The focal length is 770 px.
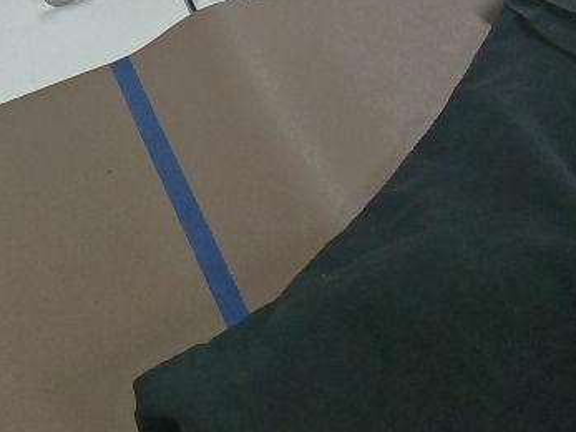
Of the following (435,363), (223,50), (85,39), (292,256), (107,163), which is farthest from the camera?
(85,39)

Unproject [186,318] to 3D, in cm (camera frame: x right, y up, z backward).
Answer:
(-4.0, -4.0, -30.1)

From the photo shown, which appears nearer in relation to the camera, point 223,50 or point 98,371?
point 98,371

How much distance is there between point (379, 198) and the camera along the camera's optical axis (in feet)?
1.020

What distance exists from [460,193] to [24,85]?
31.6 centimetres

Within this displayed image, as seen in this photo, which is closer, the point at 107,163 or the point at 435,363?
the point at 435,363

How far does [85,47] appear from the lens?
1.664 feet

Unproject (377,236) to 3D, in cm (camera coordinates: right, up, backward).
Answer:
(3.4, -0.8, -29.5)

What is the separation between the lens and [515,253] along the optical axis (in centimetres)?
27.0

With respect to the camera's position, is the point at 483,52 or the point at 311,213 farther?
the point at 483,52

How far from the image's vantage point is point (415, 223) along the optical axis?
0.292 meters

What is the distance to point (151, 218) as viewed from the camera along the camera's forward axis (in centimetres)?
32.3

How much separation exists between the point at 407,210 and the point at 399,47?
0.330ft

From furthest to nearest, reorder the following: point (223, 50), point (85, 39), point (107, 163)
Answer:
point (85, 39) → point (223, 50) → point (107, 163)

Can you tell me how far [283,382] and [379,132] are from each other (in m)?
0.135

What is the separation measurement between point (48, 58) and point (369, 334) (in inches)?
13.46

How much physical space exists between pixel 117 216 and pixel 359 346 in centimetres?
12.6

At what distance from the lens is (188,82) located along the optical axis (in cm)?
35.6

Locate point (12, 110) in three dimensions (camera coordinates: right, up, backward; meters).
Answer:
(-0.129, 0.050, -0.354)

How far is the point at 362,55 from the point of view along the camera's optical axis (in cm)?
36.2

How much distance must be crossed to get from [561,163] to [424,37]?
0.096 metres

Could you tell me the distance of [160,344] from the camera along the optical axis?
0.971 ft

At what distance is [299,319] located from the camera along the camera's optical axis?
0.854 feet
